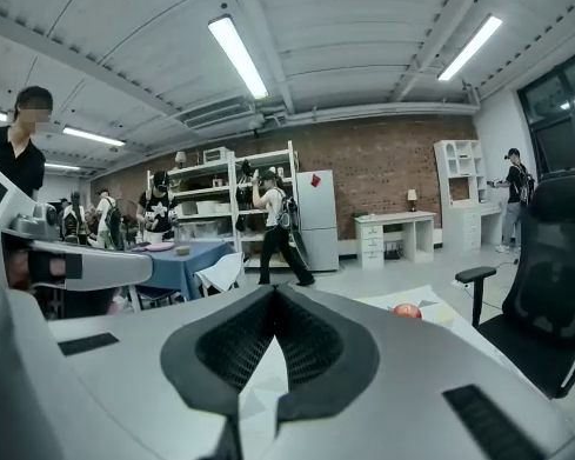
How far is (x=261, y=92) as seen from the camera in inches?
69.53

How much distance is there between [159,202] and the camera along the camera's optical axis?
5.269ft

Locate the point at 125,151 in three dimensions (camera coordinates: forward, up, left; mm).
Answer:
(3557, 2030, 4550)

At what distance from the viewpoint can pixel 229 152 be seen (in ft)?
8.612

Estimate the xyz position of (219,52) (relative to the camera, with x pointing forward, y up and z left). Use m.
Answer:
(1.335, 1.983, 0.764)

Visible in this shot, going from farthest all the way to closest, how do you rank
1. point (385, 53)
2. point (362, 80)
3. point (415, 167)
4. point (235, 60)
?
point (415, 167), point (362, 80), point (385, 53), point (235, 60)

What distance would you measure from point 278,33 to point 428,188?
128.93 inches

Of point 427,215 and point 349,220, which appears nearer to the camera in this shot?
point 427,215

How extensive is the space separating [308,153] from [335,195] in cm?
89.9

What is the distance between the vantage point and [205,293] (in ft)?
3.866

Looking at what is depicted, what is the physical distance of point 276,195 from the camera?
196.3 cm

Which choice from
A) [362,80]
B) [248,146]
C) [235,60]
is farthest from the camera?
[248,146]

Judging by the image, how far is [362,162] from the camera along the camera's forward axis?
9.329 ft

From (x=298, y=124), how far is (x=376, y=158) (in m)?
1.510

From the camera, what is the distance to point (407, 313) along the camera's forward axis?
0.384 metres

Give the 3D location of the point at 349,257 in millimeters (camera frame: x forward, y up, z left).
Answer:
(3130, -494, -1099)

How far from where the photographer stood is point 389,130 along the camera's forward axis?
2.642 meters

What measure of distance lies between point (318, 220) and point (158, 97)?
122.91 inches

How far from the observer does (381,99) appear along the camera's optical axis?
258.6 centimetres

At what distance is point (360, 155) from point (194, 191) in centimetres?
297.2

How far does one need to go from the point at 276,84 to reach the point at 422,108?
7.995ft

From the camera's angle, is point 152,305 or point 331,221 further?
point 331,221

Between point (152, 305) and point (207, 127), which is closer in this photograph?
point (152, 305)
